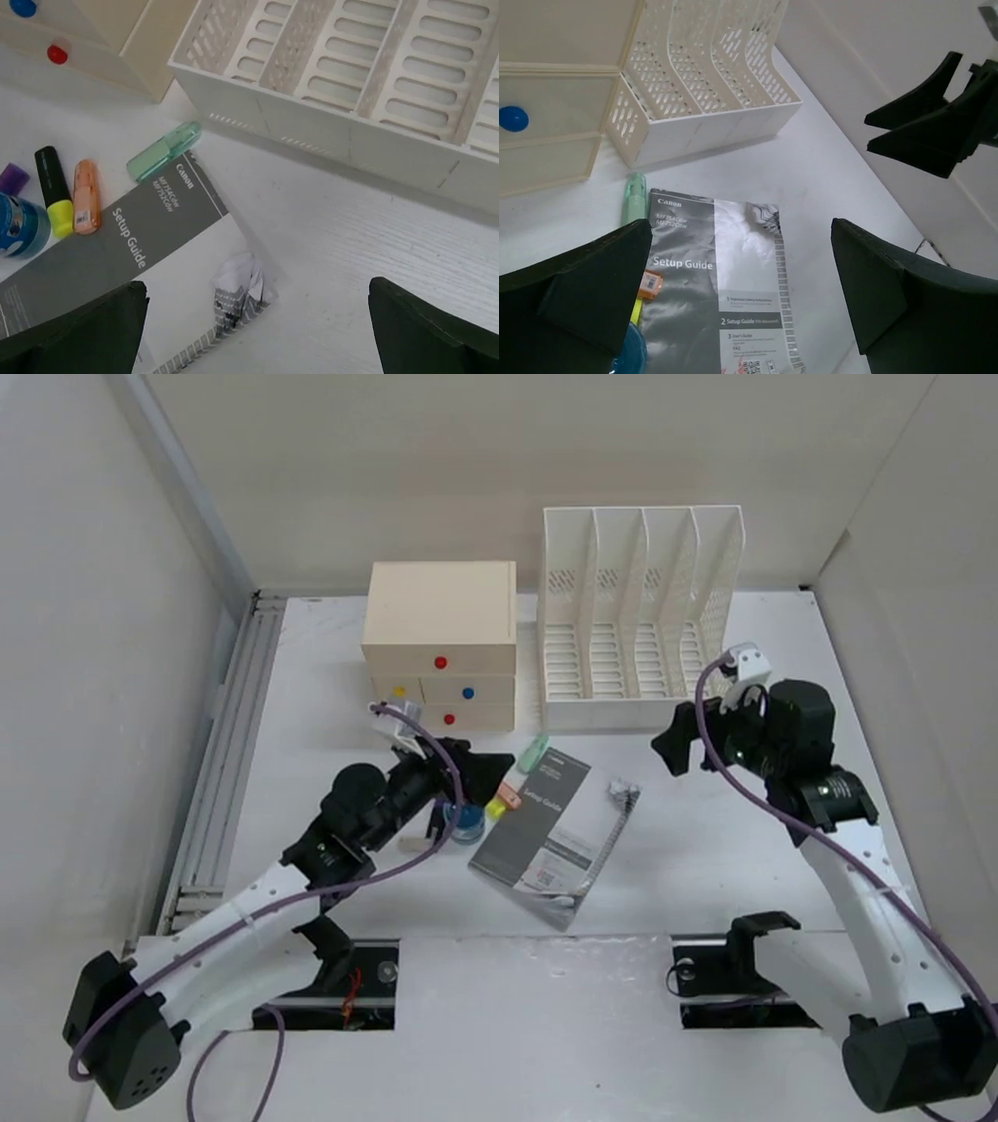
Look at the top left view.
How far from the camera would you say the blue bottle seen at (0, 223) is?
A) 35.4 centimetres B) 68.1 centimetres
A
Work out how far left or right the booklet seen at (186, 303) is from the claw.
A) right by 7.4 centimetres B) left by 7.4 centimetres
B
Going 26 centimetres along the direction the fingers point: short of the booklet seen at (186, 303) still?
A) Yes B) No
B
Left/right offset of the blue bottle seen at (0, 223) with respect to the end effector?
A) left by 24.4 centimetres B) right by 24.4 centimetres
A
